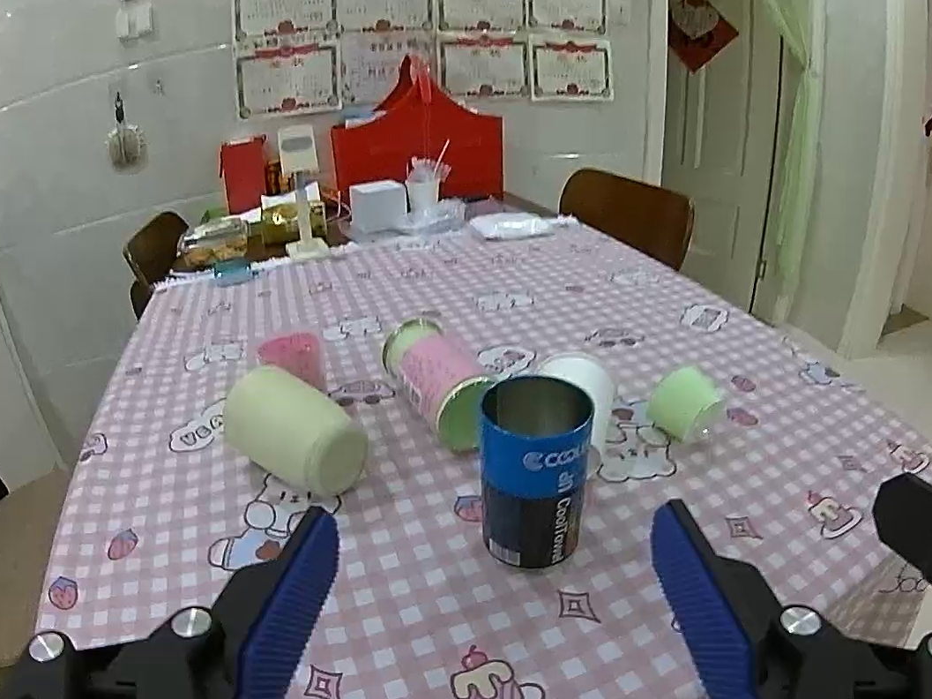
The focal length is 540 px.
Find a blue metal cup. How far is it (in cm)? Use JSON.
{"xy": [537, 472], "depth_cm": 29.4}
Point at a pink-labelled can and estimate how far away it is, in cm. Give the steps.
Position in the image: (440, 378)
Endpoints: (413, 407), (475, 355)
Size in pixels = √((475 - 413)² + (407 - 355)²) = 81 px
Real size ≈ 6.8 cm
Depth = focal length × real size / size in pixels = 540 × 6.8 / 81 = 45.3 cm
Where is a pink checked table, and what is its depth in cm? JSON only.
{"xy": [453, 629], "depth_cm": 30.0}
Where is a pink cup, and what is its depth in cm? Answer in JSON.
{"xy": [292, 357], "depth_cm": 46.0}
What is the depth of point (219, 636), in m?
0.067
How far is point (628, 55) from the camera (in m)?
1.500
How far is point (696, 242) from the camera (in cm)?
253.9
